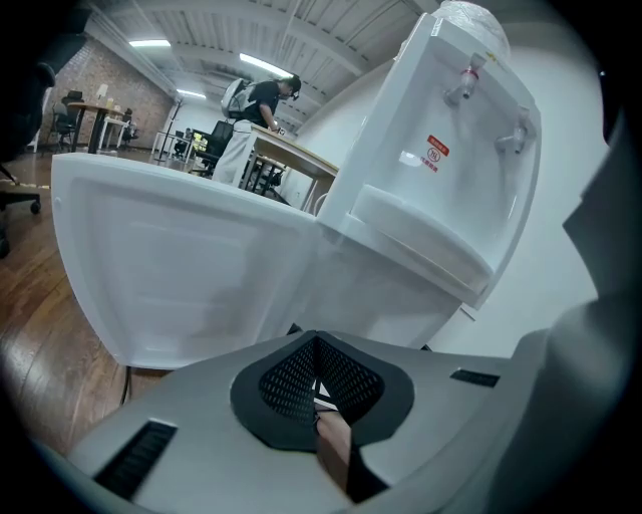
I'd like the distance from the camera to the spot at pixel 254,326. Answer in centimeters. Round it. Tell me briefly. The spot at pixel 254,326 appears at a camera distance of 21 cm.
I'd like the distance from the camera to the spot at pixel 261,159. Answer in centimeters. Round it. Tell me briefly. The spot at pixel 261,159 appears at a camera distance of 236 cm.
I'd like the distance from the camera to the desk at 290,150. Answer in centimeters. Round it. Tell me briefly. The desk at 290,150 appears at a camera distance of 98 cm.
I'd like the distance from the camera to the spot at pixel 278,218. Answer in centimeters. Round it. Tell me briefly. The spot at pixel 278,218 appears at a camera distance of 14 cm.
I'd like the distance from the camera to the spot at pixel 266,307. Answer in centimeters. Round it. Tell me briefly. The spot at pixel 266,307 appears at a camera distance of 20 cm.
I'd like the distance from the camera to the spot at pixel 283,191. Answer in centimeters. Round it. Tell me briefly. The spot at pixel 283,191 appears at a camera distance of 336 cm.
